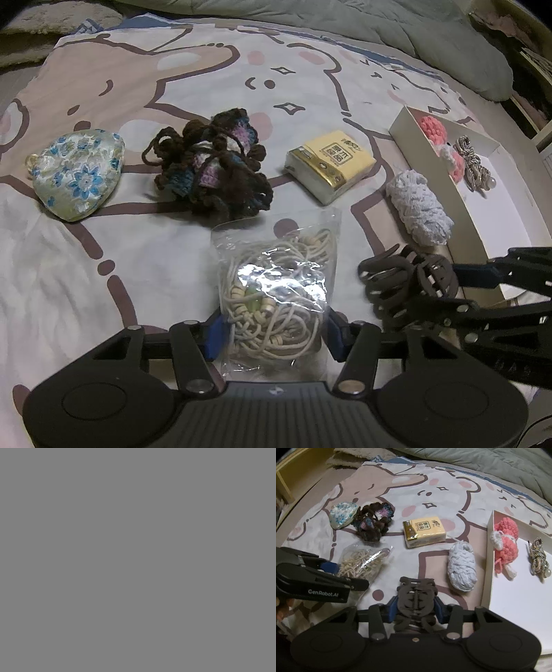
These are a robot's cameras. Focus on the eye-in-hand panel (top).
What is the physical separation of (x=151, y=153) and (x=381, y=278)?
0.23 m

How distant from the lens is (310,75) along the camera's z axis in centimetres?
31.8

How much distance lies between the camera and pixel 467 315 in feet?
0.36

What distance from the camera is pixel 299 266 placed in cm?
13.9

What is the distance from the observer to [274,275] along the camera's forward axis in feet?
0.45

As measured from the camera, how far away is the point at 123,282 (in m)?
0.16

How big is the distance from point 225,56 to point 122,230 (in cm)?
30.3

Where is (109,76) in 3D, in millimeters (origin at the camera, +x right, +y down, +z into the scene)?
(-235, -248, 243)

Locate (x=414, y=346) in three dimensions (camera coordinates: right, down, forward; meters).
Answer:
(0.050, 0.034, 0.078)

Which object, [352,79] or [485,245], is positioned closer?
[485,245]

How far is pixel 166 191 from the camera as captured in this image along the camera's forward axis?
7.71 inches

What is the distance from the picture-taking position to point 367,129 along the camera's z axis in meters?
0.30

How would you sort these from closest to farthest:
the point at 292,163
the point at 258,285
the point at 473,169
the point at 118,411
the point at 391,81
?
1. the point at 118,411
2. the point at 258,285
3. the point at 292,163
4. the point at 473,169
5. the point at 391,81

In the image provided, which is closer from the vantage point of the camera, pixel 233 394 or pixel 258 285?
pixel 233 394

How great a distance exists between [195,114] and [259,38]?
9.74 inches

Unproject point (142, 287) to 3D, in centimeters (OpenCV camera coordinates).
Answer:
(-9.3, 2.5, 16.1)

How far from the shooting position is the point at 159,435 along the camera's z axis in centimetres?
4.0

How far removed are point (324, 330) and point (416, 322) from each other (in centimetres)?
7.8

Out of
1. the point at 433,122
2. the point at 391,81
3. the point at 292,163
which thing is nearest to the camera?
the point at 292,163

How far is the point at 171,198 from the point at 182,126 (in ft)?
0.30

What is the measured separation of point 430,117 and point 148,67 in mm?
398

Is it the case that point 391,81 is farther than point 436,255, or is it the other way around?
point 391,81

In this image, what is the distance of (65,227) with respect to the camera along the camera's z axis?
6.27 inches
